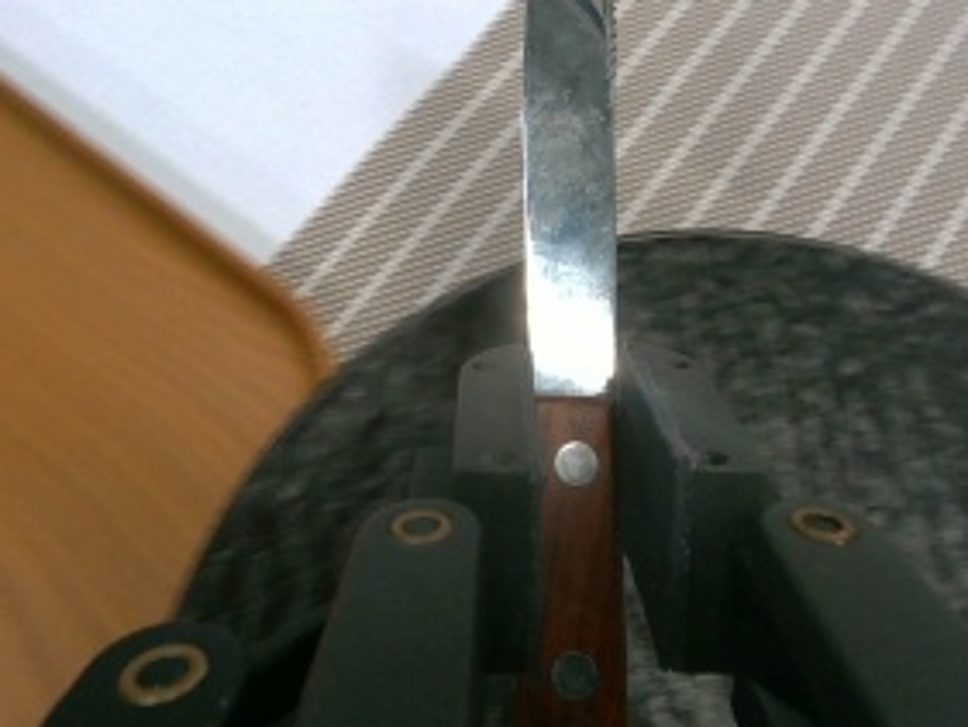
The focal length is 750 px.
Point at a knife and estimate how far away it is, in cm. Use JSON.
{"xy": [573, 680], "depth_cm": 8.7}
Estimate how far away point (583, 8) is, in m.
0.10
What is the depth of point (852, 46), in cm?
19.5
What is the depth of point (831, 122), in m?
0.19
